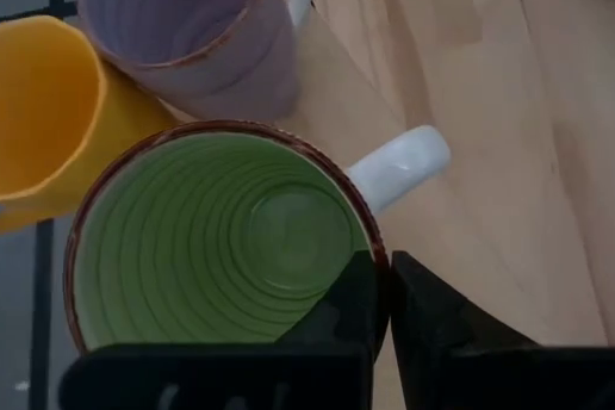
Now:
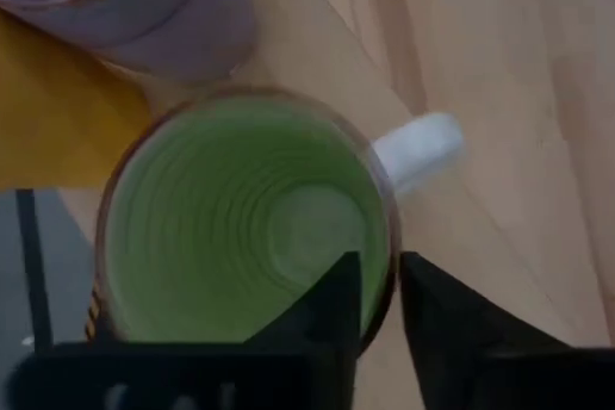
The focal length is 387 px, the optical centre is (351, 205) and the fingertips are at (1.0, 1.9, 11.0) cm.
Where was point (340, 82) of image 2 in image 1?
[366, 133]
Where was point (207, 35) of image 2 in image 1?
[264, 92]
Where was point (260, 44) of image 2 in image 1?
[301, 101]
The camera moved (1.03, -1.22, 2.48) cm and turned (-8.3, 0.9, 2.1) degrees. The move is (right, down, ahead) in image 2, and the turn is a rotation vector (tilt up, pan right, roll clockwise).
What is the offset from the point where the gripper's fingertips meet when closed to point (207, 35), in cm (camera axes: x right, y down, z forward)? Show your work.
Same point in image 1: (264, 92)
Lens distortion: small
Without the rotation = (264, 92) rotated by (8.3, -0.9, -2.1) degrees = (247, 31)
Disparity in x = 247 - 207 = 40 px
Pixels from centre = 247 - 351 = -104 px
Depth = (focal length × move right - pixels from centre × move ahead) / disparity = (387 × 1.03 - (-104) × 2.48) / 40 = (398.61 - (-257.92)) / 40 = 656.53 / 40 = 16.4 cm
Right of the camera = (x - centre x) × depth / focal length = (207 - 351) × 16.4 / 387 = -6.1 cm
Down from the camera = (y - centre y) × depth / focal length = (35 - 205) × 16.4 / 387 = -7.2 cm
From the fingertips = (right, down, depth) - fingertips = (-6.1, -7.2, 16.4) - (1.0, 1.9, 11.0) = (-7.1, -9.1, 5.4) cm
Between the fingers? no
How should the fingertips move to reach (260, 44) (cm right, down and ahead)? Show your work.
Same point in image 1: (301, 101)
Lens distortion: small
Without the rotation = (301, 101) rotated by (8.3, -0.9, -2.1) degrees = (287, 40)
Disparity in x = 287 - 260 = 27 px
Pixels from centre = 287 - 351 = -64 px
Depth = (focal length × move right - pixels from centre × move ahead) / disparity = (387 × 1.03 - (-64) × 2.48) / 27 = (398.61 - (-158.72)) / 27 = 557.33 / 27 = 20.6 cm
Right of the camera = (x - centre x) × depth / focal length = (260 - 351) × 20.6 / 387 = -4.8 cm
Down from the camera = (y - centre y) × depth / focal length = (44 - 205) × 20.6 / 387 = -8.6 cm
From the fingertips = (right, down, depth) - fingertips = (-4.8, -8.6, 20.6) - (1.0, 1.9, 11.0) = (-5.8, -10.5, 9.6) cm
Between the fingers? no
